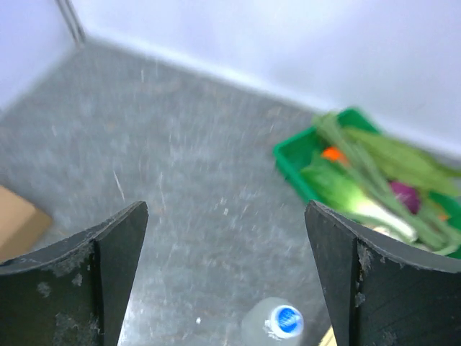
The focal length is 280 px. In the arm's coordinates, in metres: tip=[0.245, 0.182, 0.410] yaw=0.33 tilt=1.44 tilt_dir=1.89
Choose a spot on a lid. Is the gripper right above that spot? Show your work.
Lid: at (285, 320)
Where the gripper would land: (221, 305)
Error right in the picture: about 0.067 m
Error up in the picture: about -0.040 m
Picture right, in the arm's axes = (cos(yaw), sin(yaw)) = (cos(0.33), sin(0.33)) = (0.946, 0.324)
Picture up, in the arm's axes = (-sin(yaw), cos(yaw)) = (-0.324, 0.946)
Move = error right * picture right + error up * picture up = 0.067 * (0.946, 0.324) + (-0.040) * (-0.324, 0.946) = (0.076, -0.016) m
Goal = tip + move = (0.245, 0.182) + (0.076, -0.016) = (0.321, 0.166) m
Length of the move = sqrt(0.076^2 + (-0.016)^2) = 0.078 m
Lined up (within 0.02 m)? 0.078 >= 0.02, so no
